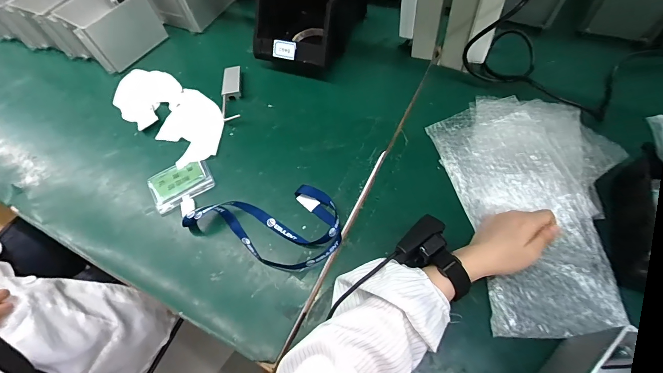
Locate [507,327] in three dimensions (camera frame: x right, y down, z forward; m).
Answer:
(0.205, 0.165, 0.381)

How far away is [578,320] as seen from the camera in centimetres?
38.5

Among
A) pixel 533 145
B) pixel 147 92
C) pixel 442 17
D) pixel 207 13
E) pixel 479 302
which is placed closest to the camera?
pixel 479 302

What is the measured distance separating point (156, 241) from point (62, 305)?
305 mm

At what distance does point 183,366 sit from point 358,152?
3.175 feet

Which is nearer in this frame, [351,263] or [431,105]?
[351,263]

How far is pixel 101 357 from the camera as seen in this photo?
642mm

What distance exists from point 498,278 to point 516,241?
0.180 feet

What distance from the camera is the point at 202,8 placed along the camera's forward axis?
0.741 meters

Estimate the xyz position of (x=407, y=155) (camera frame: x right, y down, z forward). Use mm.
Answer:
(122, -50, 523)

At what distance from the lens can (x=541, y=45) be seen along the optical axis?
0.821 metres

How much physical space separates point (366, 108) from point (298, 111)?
4.88 inches

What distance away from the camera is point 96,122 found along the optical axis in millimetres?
628

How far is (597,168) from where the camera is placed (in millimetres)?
468

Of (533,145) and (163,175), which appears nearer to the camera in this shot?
(533,145)

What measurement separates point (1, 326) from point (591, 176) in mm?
948

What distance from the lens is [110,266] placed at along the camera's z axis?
0.468 m

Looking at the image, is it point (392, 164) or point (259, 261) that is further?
point (392, 164)

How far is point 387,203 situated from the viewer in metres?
0.489

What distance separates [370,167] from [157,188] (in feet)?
1.152

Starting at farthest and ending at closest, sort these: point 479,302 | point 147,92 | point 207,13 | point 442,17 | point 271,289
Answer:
1. point 207,13
2. point 147,92
3. point 442,17
4. point 271,289
5. point 479,302

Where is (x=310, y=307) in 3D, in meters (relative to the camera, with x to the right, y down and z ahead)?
(-0.027, 0.157, 0.421)

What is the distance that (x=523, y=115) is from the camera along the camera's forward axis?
20.64 inches
